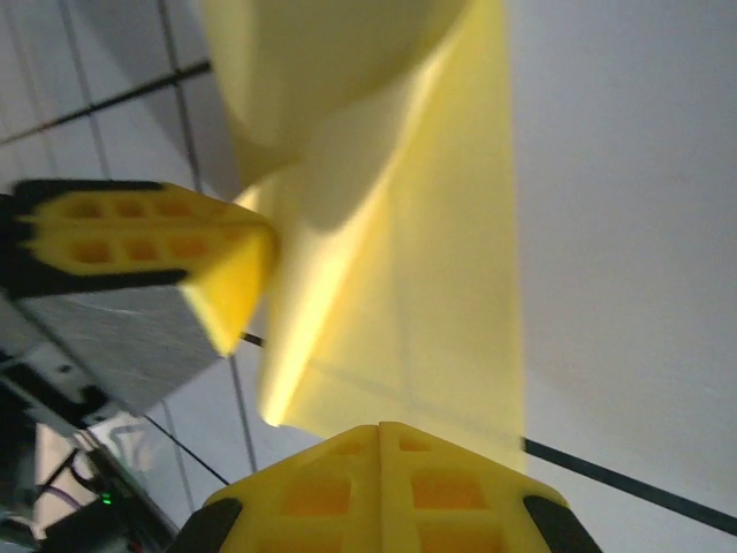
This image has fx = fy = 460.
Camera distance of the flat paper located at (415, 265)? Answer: around 11.4cm
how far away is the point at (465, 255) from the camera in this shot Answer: around 10.3cm
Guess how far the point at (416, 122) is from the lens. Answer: around 10.1cm
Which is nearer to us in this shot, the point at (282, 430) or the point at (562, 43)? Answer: the point at (562, 43)
